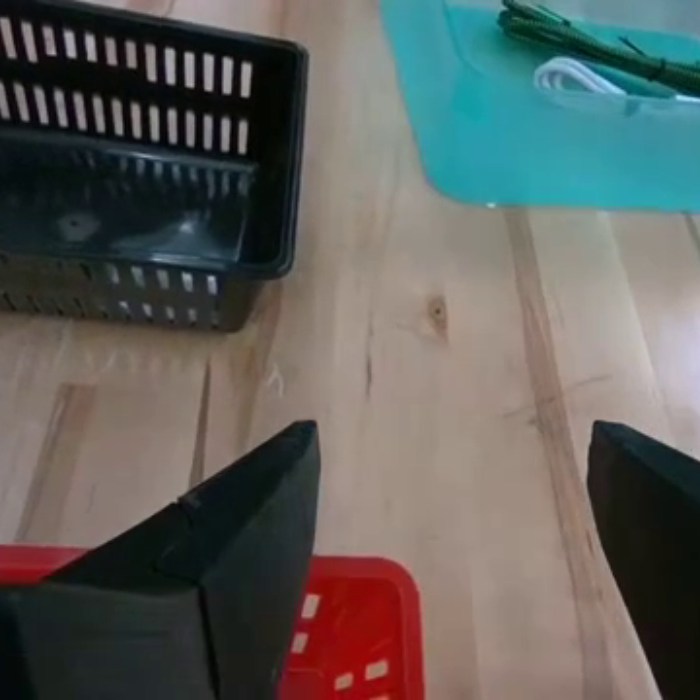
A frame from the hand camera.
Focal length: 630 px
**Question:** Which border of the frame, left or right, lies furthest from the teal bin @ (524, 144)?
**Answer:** Left.

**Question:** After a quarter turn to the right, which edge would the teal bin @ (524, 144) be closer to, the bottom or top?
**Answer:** Bottom.

